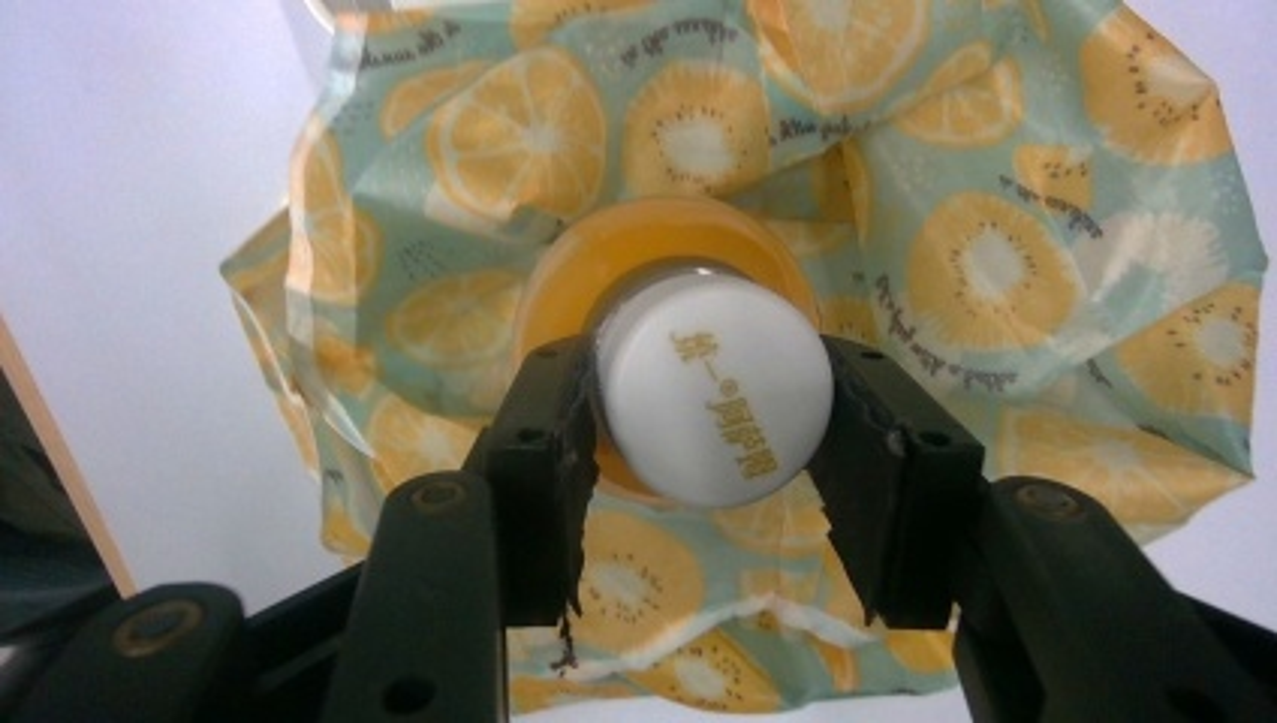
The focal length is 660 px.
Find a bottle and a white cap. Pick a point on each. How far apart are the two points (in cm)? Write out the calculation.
Bottle: at (655, 308), depth ≈ 8.8 cm
White cap: at (715, 381), depth ≈ 8.8 cm
Gap across the image ≈ 1.3 cm
Depth gap = 8.8 - 8.8 = 0.0 cm
Distance = sqrt(gap across the image^2 + depth gap^2) = sqrt(1.3^2 + 0.0^2) = 1.3 cm
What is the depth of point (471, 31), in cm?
17.8
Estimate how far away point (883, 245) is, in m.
0.201
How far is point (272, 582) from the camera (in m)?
0.247
